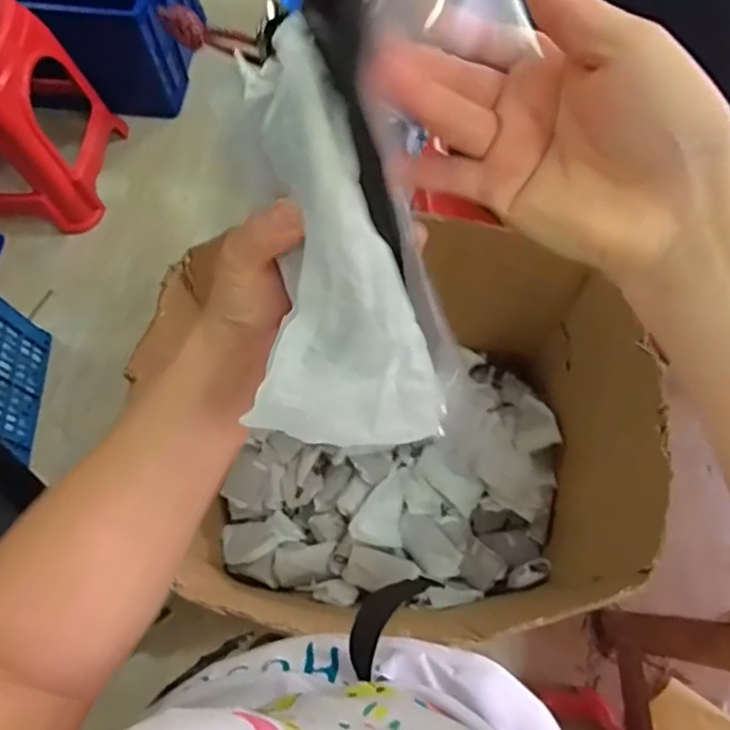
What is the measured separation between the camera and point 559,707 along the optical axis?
1217 mm

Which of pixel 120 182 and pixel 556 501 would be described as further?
pixel 120 182

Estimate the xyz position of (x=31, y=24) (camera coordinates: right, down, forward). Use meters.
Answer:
(-0.706, -0.722, 1.229)

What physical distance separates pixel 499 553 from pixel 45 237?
134.4 centimetres

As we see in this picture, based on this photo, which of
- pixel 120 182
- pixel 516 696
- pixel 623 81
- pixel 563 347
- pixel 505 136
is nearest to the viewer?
pixel 623 81

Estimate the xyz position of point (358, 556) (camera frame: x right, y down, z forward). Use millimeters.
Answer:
(-12, 350, 1144)

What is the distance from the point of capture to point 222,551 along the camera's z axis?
1.250 m

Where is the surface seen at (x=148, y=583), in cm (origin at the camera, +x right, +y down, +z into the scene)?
(-11.1, 11.1, 32.0)

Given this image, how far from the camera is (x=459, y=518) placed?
1.161 meters

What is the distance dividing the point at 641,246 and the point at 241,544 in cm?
116.0

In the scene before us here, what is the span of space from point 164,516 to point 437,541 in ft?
2.975

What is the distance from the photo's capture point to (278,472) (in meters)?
1.251

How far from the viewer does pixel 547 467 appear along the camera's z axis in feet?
3.703

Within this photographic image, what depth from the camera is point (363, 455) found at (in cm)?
119.1

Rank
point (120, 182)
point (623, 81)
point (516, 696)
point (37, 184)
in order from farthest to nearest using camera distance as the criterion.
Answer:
point (120, 182) → point (37, 184) → point (516, 696) → point (623, 81)

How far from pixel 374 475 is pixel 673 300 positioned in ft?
3.291

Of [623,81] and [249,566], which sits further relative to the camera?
[249,566]

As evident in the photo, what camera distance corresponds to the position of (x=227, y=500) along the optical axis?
1.241 metres

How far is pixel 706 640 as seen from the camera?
0.862 m

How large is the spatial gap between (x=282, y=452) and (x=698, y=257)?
43.40 inches

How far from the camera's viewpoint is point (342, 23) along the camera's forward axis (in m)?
0.196

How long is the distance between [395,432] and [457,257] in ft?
3.416

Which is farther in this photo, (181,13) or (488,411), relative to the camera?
(488,411)
